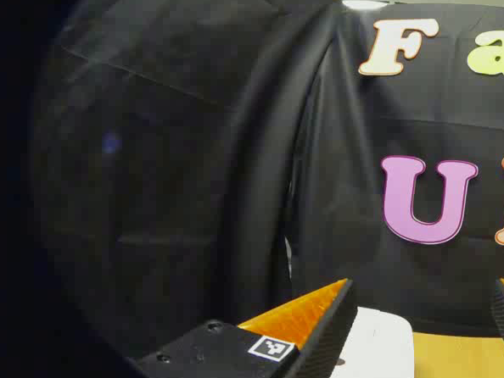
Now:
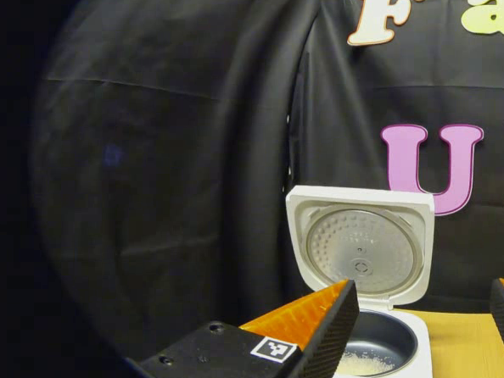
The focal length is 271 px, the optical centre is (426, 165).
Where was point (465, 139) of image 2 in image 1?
[460, 174]
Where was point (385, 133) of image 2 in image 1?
[385, 163]
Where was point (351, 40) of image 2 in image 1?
[362, 69]
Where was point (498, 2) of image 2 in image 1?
[503, 44]
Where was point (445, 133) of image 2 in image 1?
[441, 167]
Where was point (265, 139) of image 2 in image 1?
[271, 155]
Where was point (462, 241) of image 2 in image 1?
[449, 269]
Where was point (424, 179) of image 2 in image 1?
[418, 209]
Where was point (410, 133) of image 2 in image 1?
[408, 165]
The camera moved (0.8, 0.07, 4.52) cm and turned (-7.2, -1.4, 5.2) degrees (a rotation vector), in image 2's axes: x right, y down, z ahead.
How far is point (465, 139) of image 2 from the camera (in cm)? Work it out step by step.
Same point in image 1: (460, 174)
Lens distortion: small
Corrected for the turn = (460, 174) rotated by (7.2, 1.4, -5.2) degrees = (466, 136)
Parallax in y = 136 - 139 = -3 px, too small to triangulate
Estimated depth ≈ 74.3 cm
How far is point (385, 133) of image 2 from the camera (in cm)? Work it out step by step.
Same point in image 1: (385, 163)
Lens distortion: too large to triangulate
Estimated depth ≈ 81.8 cm
